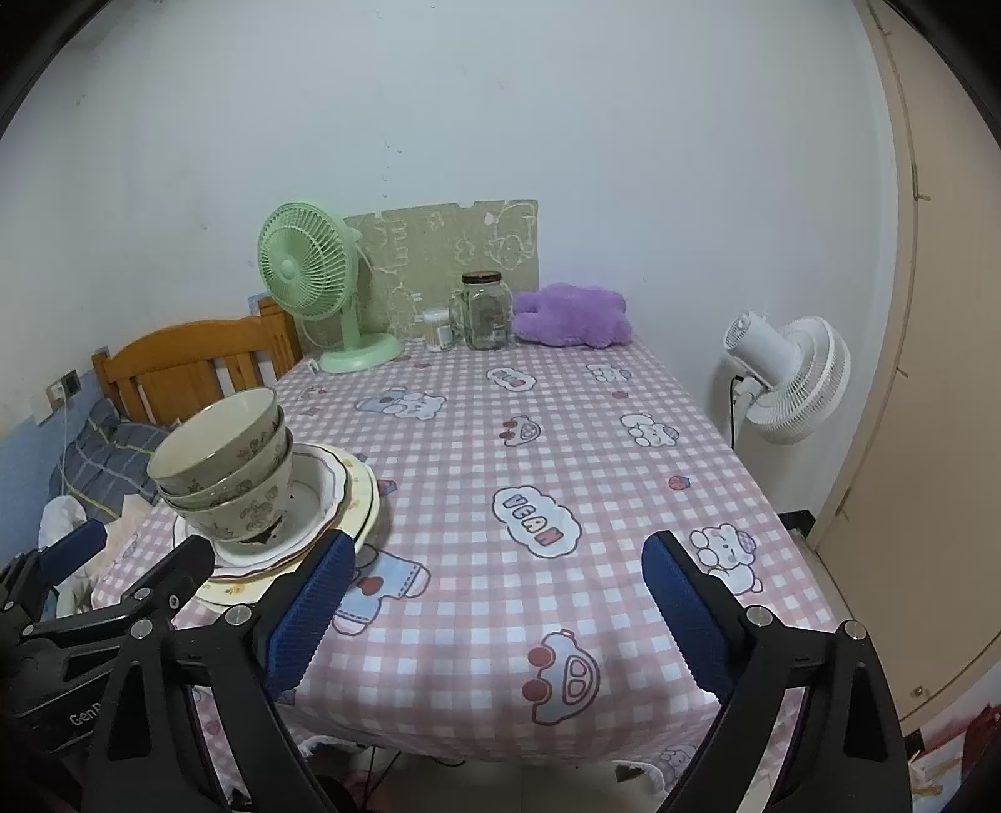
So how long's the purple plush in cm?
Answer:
21.1
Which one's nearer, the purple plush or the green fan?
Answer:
green fan
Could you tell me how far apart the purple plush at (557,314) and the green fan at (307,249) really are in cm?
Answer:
44.4
